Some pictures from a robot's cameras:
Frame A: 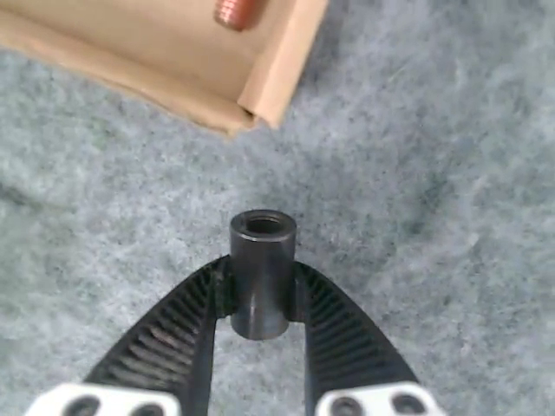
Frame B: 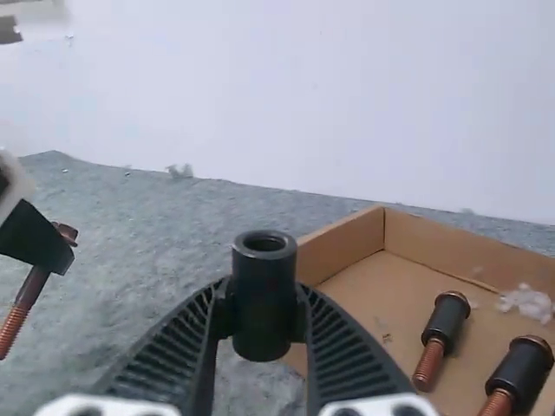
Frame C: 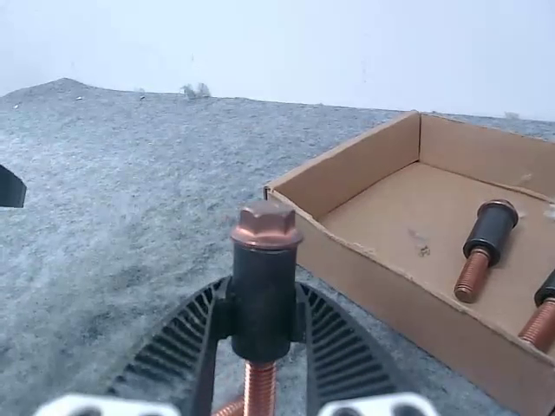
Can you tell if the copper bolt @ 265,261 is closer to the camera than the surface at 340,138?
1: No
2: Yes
2
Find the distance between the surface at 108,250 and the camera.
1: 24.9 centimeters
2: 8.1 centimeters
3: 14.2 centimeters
1
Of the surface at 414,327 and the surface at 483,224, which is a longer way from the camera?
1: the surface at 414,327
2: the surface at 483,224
2
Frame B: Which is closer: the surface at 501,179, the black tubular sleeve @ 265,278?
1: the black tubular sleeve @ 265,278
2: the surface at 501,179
1
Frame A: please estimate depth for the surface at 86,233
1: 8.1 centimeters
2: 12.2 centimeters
2
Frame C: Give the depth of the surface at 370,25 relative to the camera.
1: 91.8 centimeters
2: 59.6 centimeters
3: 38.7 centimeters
3
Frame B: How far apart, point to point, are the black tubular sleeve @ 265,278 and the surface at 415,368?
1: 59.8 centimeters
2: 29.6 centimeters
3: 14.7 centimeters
3
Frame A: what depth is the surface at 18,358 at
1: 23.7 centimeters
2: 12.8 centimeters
2
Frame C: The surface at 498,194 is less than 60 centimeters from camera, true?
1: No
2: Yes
2
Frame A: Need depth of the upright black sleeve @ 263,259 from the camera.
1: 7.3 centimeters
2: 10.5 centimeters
2
